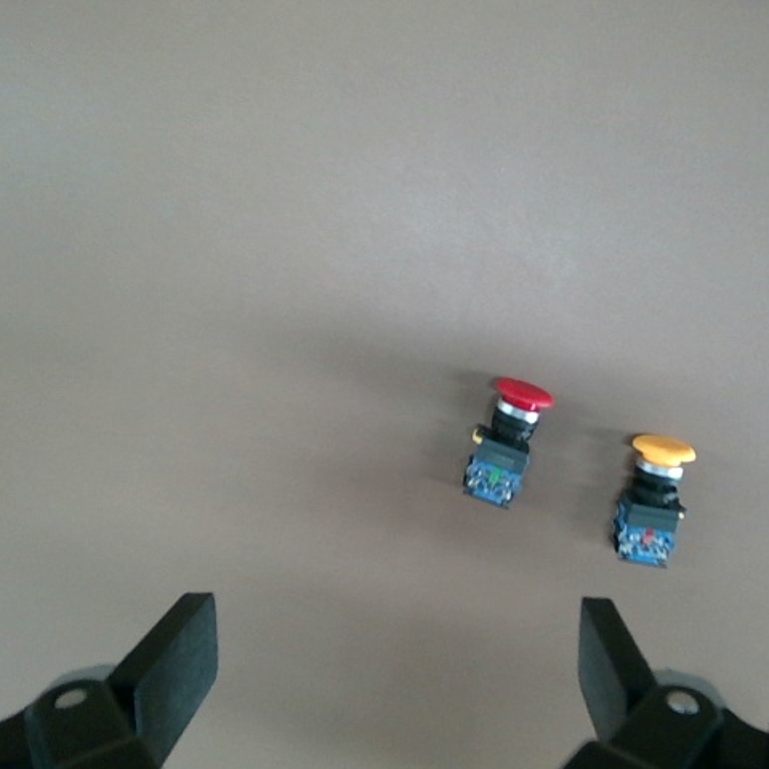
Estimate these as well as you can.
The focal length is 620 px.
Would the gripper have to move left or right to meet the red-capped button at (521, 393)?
I'm going with right.

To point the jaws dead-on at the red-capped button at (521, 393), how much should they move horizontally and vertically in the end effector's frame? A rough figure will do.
Shift 6 cm to the right and 3 cm up.

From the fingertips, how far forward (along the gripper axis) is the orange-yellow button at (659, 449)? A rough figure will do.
I'd say 22 cm.

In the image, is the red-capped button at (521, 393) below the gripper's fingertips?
No.

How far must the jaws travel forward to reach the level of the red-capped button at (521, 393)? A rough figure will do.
Something like 23 cm.

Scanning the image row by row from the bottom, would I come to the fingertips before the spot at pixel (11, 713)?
No.

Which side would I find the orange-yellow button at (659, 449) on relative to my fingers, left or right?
Right.

